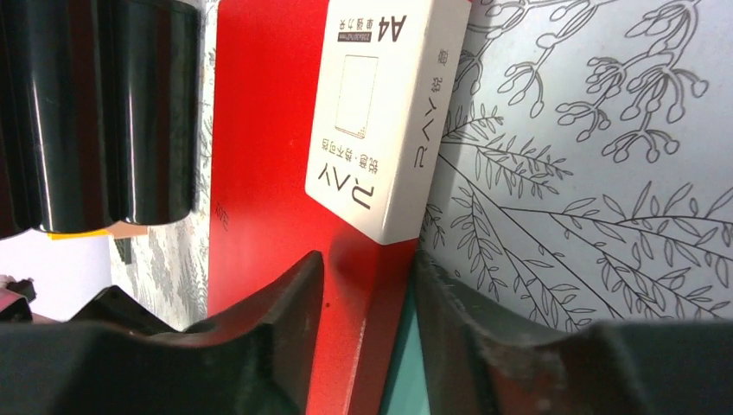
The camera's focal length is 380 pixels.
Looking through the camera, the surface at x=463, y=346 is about 6.7 centimetres away.
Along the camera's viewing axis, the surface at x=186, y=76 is 31.9 centimetres out.
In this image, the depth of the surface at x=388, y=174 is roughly 12.3 centimetres.
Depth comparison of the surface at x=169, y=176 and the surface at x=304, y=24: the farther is the surface at x=169, y=176.
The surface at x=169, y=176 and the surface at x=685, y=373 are 37.0 centimetres apart.
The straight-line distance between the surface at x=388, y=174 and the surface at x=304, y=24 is 8.6 centimetres.
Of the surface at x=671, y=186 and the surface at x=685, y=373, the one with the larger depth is the surface at x=671, y=186.
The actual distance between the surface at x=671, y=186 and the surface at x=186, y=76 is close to 34.4 centimetres.
